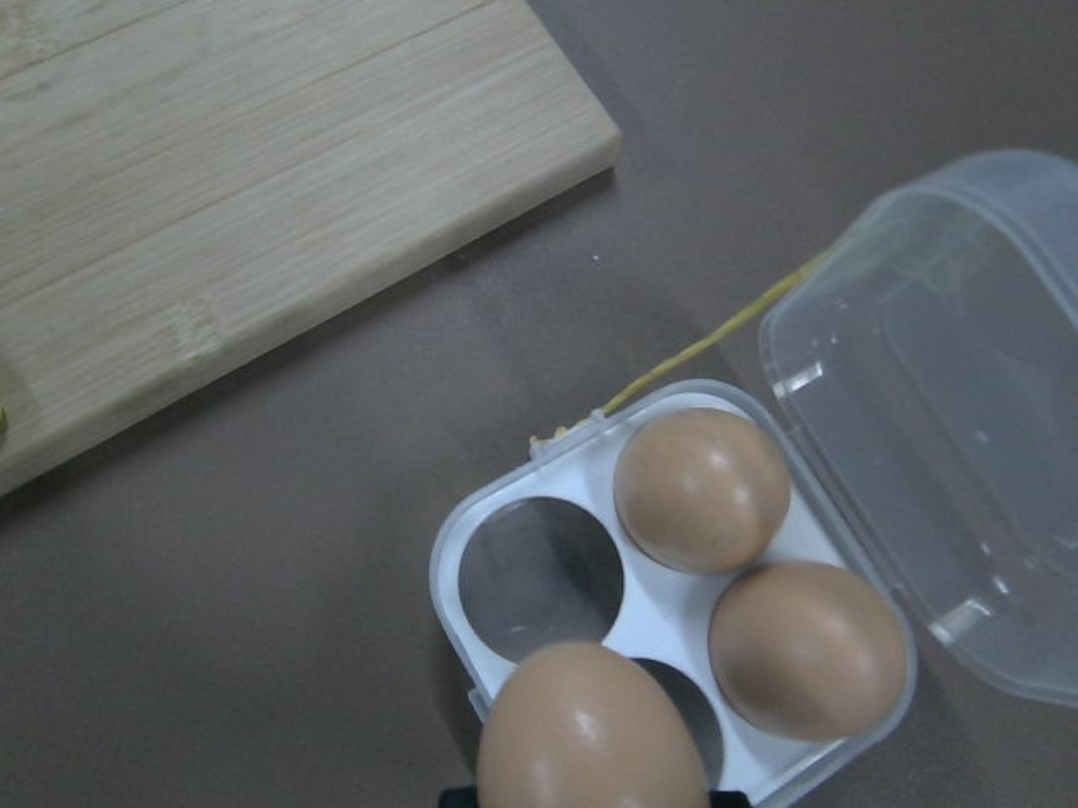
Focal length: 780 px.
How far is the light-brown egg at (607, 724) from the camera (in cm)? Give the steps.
True size ~ 3.7 cm
Opposite edges: (485, 724), (684, 724)
Apparent size = 684 - 485 = 199 px
Depth = focal length * true size / apparent size = 780 * 3.7 / 199 = 14.5 cm
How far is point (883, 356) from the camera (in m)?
0.193
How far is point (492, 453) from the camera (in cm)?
23.6
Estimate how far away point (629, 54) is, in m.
0.280
